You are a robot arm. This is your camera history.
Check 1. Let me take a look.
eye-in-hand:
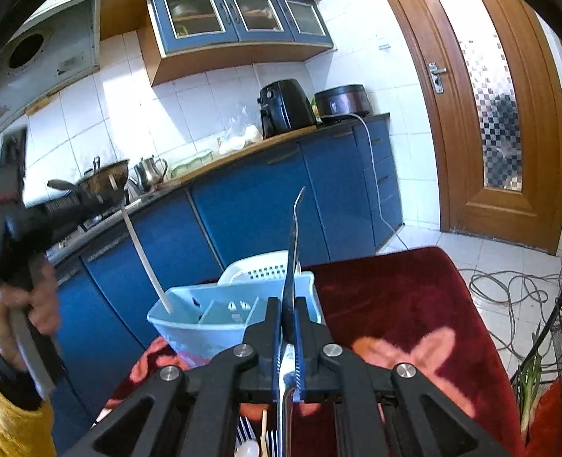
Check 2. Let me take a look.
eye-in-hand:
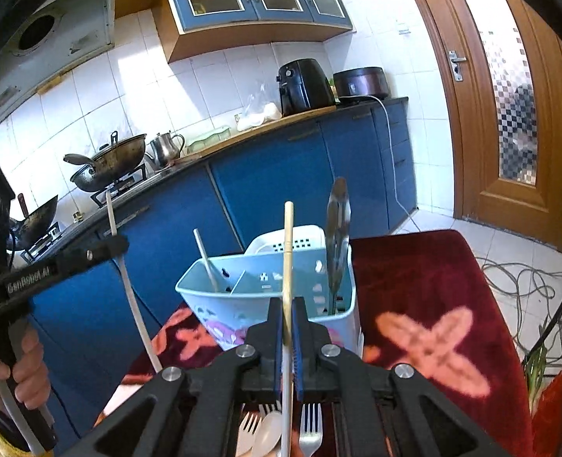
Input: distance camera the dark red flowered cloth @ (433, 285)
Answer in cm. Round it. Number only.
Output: 30
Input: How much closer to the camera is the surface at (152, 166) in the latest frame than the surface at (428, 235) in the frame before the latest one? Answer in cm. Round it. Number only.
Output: 38
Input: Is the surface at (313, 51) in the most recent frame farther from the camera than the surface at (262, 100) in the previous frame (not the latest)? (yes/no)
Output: Yes.
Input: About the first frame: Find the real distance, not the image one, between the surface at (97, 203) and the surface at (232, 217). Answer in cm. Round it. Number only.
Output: 59
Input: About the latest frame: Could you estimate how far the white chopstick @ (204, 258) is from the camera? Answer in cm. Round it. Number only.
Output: 29
